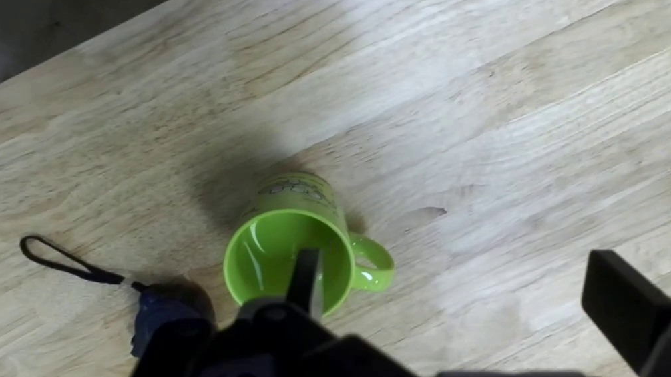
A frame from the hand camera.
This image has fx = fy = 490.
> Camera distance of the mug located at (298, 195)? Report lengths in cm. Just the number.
33.5
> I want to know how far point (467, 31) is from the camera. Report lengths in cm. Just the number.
37.5
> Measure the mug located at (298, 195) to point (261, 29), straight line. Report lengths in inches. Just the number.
5.1
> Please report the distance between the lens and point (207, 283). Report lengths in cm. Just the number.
42.6
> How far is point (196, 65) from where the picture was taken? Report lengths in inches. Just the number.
14.8
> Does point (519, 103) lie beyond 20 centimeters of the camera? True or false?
True.
